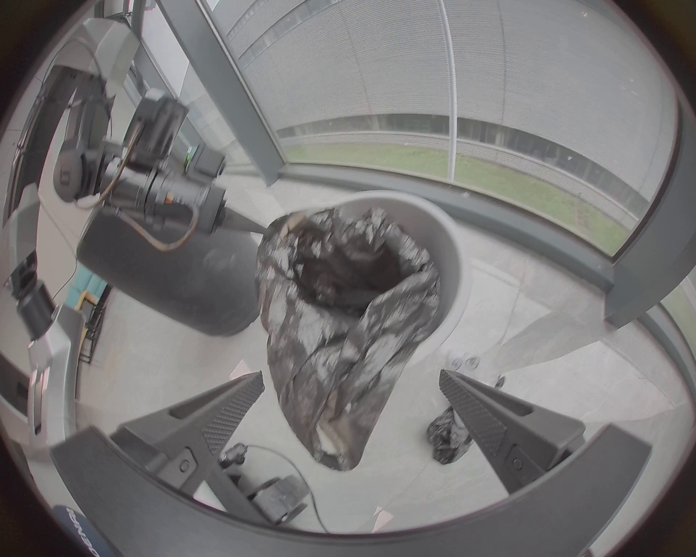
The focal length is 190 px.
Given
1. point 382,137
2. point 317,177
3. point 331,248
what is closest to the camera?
point 331,248

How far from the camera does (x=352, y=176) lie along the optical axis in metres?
0.651

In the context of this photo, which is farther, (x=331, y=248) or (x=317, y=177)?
(x=317, y=177)

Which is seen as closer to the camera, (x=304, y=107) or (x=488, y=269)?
(x=488, y=269)

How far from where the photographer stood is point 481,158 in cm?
36.8

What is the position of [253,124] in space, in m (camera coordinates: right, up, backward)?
(-0.461, 0.762, -0.704)

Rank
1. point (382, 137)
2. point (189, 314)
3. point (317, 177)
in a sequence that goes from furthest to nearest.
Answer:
point (317, 177)
point (382, 137)
point (189, 314)

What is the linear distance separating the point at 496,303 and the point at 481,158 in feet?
1.196

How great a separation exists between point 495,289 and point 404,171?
45.5 cm

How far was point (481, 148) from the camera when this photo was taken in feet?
1.139

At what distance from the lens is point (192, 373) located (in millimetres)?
474

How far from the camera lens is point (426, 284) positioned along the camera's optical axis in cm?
17.1

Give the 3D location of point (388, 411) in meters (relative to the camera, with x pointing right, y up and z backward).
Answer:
(0.076, -0.244, -0.301)

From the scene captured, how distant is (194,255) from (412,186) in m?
0.594

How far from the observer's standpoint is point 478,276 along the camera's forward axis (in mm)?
379

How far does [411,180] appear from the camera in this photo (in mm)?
542

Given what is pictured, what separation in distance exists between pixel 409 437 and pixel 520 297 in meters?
0.367

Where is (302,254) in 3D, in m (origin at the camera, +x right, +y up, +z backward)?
(-0.055, 0.031, -0.230)

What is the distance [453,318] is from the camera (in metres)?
0.135

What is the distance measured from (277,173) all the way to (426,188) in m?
0.833

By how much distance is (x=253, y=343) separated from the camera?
462 mm

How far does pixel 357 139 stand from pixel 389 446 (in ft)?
2.802

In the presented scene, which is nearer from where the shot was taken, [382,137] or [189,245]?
[189,245]
